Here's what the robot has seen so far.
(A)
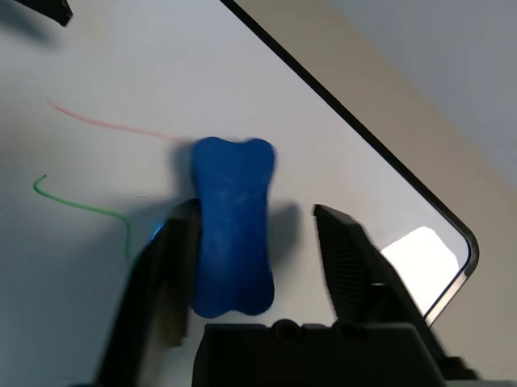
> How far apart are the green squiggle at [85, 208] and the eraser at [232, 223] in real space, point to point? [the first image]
Straight line: 7.5 centimetres.
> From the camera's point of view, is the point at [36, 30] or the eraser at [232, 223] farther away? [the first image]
The point at [36, 30] is more distant.
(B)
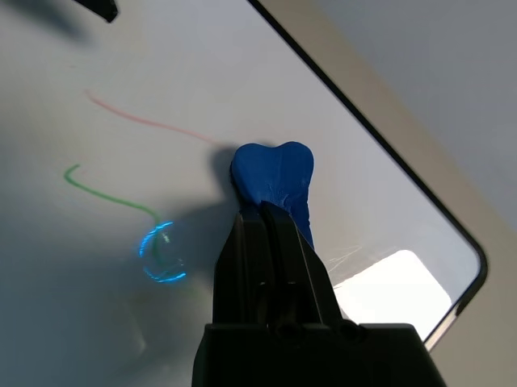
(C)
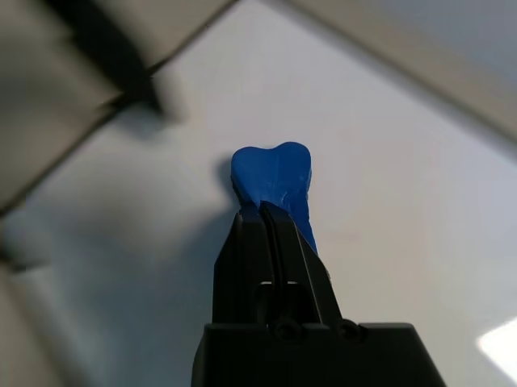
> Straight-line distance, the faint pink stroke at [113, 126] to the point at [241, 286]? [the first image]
~10.8 centimetres
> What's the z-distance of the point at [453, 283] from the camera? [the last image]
The camera is 15.5 centimetres from the point at [453, 283].
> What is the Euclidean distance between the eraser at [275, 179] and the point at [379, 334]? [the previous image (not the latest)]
The distance is about 9.2 centimetres.
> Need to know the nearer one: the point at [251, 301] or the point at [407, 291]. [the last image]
Pretty sure it's the point at [251, 301].
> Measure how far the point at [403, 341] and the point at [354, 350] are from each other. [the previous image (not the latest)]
About 1.1 centimetres, straight-line.
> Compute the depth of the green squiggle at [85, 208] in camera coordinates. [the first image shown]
That's 15.7 centimetres.
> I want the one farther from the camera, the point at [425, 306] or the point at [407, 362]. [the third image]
The point at [425, 306], by depth.
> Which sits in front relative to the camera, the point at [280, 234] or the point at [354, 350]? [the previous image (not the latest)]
The point at [354, 350] is closer to the camera.
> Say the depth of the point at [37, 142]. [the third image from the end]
Its depth is about 16.0 centimetres.
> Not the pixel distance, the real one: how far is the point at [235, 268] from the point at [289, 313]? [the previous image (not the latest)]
Best guess: 1.9 centimetres.
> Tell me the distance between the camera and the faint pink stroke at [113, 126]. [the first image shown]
Looks like 16.9 centimetres.
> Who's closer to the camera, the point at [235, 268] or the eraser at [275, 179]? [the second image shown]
That would be the point at [235, 268].
